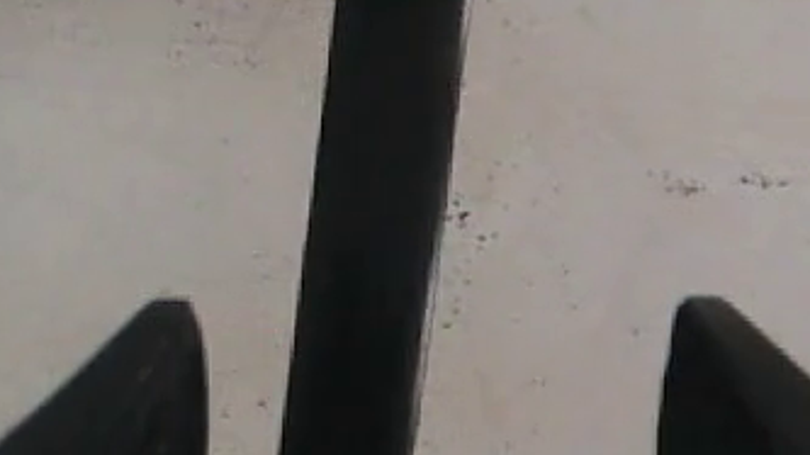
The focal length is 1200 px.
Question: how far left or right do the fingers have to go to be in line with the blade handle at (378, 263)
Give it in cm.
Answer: left: 0.5

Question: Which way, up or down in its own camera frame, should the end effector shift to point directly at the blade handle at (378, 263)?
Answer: up

